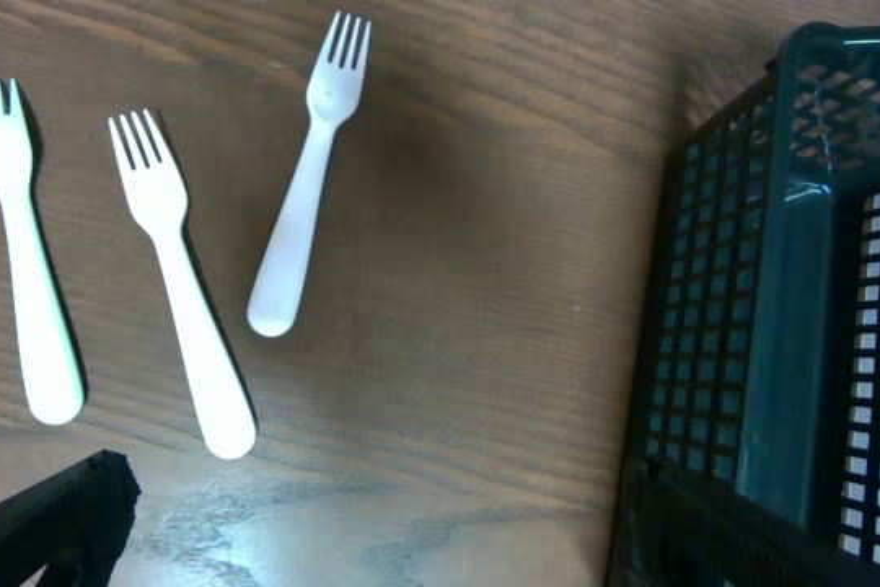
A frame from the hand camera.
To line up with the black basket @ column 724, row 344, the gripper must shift right.
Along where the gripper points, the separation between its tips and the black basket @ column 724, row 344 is 11.0 centimeters.
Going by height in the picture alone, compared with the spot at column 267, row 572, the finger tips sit higher.
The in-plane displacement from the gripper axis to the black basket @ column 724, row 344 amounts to 14.0 centimeters to the right and 3.8 centimeters down.
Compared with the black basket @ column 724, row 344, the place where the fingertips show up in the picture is lower.
